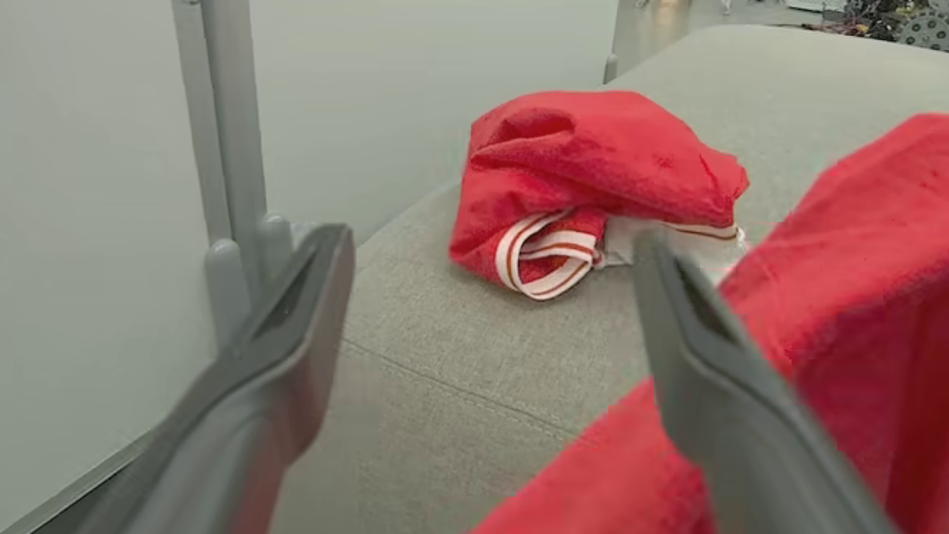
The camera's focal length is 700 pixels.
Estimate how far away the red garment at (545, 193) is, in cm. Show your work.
Physical size ~ 14.7 cm
Endpoints: (456, 222), (703, 144)
Apparent size = sqrt((703 - 456)**2 + (222 - 144)**2) = 259 px
Distance from the camera = focal length * physical size / apparent size = 700 * 14.7 / 259 = 39.7 cm
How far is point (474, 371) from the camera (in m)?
0.374
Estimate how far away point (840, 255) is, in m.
0.127
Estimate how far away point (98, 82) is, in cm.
53.7
